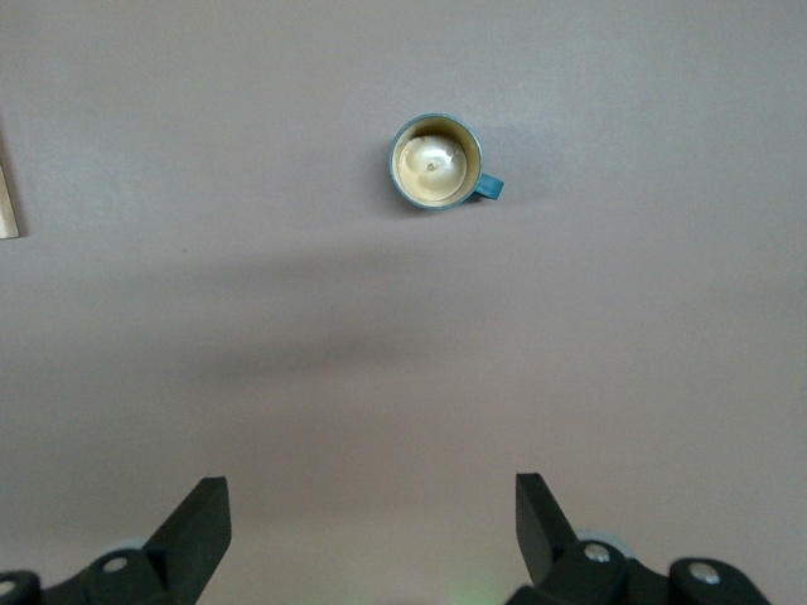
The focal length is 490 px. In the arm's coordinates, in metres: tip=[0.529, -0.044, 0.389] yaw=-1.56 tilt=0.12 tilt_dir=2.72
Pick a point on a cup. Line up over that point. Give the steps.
Cup: pixel (435, 154)
Spot straight below the gripper: (410, 279)
Offset right in the picture ≈ 0.027 m
Offset up in the picture ≈ 0.135 m
Picture right, in the arm's axes = (cos(yaw), sin(yaw)) = (cos(-1.56), sin(-1.56)) = (0.011, -1.000)
Picture up, in the arm's axes = (-sin(yaw), cos(yaw)) = (1.000, 0.011)
Move = offset right × picture right + offset up × picture up = 0.027 × (0.011, -1.000) + 0.135 × (1.000, 0.011) = (0.135, -0.026) m
Goal = tip + move = (0.529, -0.044) + (0.135, -0.026) = (0.664, -0.070) m
Distance to move = √(0.135² + (-0.026)²) = 0.137 m
Lined up already (within 0.02 m)? 0.137 ≥ 0.02, so no
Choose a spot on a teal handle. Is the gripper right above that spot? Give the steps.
Teal handle: pixel (488, 188)
Spot straight below the gripper: (410, 279)
Offset right in the picture ≈ 0.080 m
Offset up in the picture ≈ 0.099 m
Picture right, in the arm's axes = (cos(yaw), sin(yaw)) = (cos(-1.56), sin(-1.56)) = (0.011, -1.000)
Picture up, in the arm's axes = (-sin(yaw), cos(yaw)) = (1.000, 0.011)
Move = offset right × picture right + offset up × picture up = 0.080 × (0.011, -1.000) + 0.099 × (1.000, 0.011) = (0.100, -0.079) m
Goal = tip + move = (0.529, -0.044) + (0.100, -0.079) = (0.629, -0.123) m
Distance to move = √(0.100² + (-0.079)²) = 0.127 m
Lined up (within 0.02 m)? 0.127 ≥ 0.02, so no
